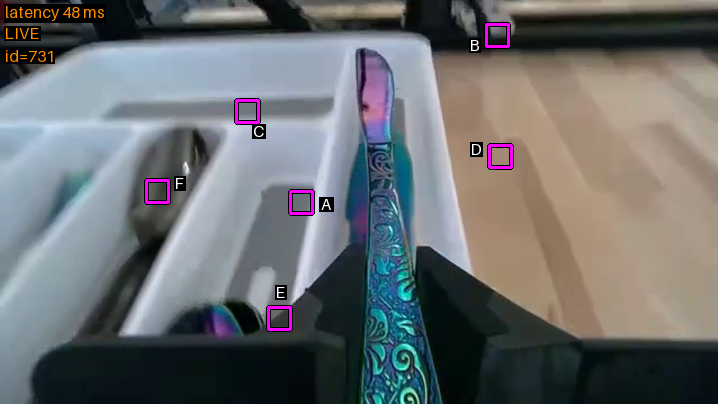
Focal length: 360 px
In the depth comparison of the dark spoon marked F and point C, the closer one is the dark spoon marked F.
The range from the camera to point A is 22.5 cm.
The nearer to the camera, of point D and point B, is point D.
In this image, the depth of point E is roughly 6.5 cm.
